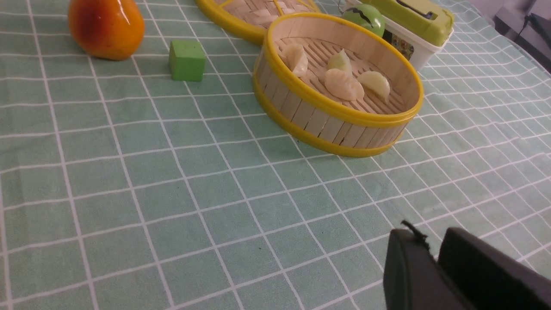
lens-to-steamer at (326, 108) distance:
43.1 centimeters
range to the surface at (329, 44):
59.5 centimeters
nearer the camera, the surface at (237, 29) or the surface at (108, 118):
the surface at (108, 118)
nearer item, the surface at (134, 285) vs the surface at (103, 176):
the surface at (134, 285)
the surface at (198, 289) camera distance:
30.0 centimeters
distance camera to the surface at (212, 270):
31.4 centimeters
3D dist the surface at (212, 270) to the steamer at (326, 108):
21.6 centimeters
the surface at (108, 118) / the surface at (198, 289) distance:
19.4 centimeters
